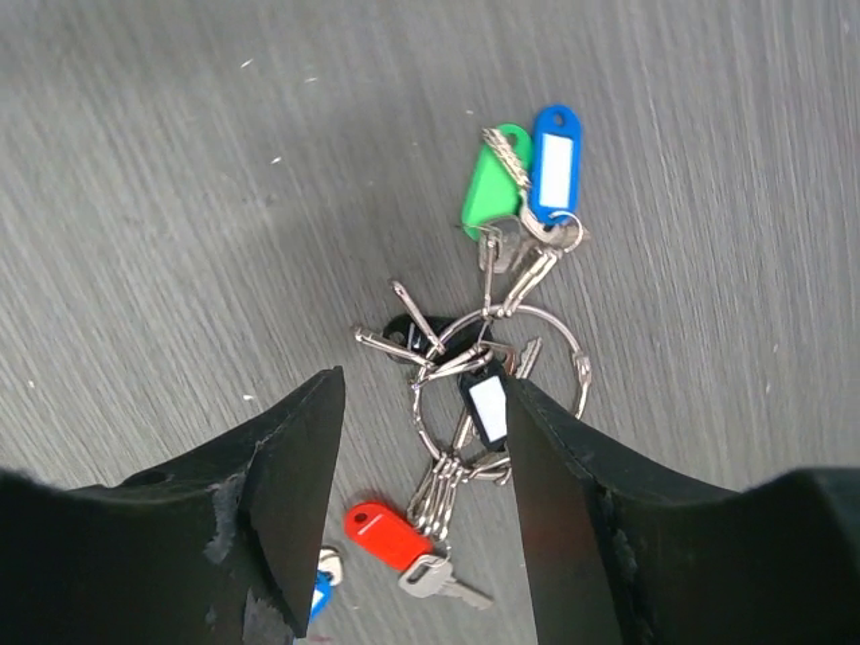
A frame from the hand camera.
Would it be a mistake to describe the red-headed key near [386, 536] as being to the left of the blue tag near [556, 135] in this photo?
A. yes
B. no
B
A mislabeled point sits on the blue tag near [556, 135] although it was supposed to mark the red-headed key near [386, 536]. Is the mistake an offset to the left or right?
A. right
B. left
A
